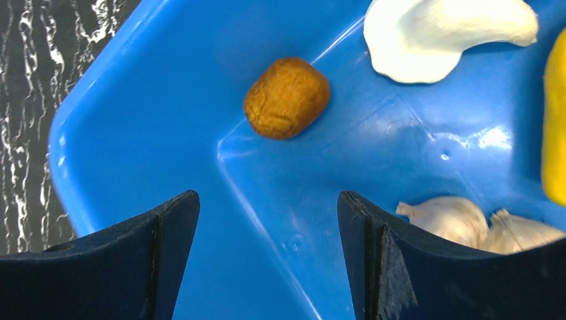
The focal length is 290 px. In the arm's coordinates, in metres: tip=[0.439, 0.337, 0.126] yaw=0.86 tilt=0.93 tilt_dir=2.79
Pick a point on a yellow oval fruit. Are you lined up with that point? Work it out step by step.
Yellow oval fruit: at (552, 78)
Where the gripper would land if it went straight down: (321, 180)
Error right in the picture ≈ 0.138 m
Error up in the picture ≈ 0.063 m
Picture right, in the arm's axes = (cos(yaw), sin(yaw)) = (cos(0.86), sin(0.86)) = (0.652, 0.758)
Picture up, in the arm's axes = (-sin(yaw), cos(yaw)) = (-0.758, 0.652)
Move = error right * picture right + error up * picture up = 0.138 * (0.652, 0.758) + 0.063 * (-0.758, 0.652) = (0.042, 0.146) m
Goal = tip + move = (0.439, 0.337) + (0.042, 0.146) = (0.481, 0.483) m
Distance to move = sqrt(0.042^2 + 0.146^2) = 0.152 m
Lined up (within 0.02 m)? 0.152 >= 0.02, so no
